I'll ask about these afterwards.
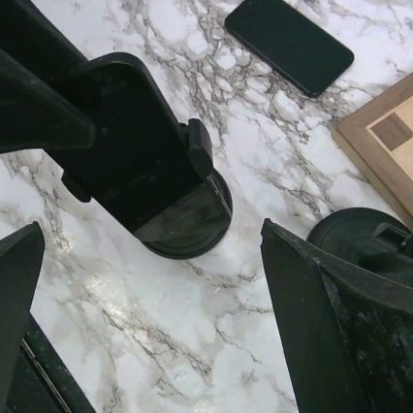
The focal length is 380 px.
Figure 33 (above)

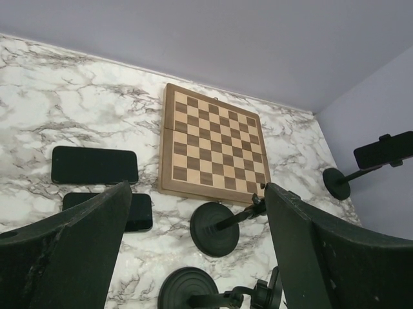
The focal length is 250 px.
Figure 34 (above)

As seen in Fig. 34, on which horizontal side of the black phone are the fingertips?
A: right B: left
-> A
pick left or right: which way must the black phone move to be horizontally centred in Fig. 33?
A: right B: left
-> B
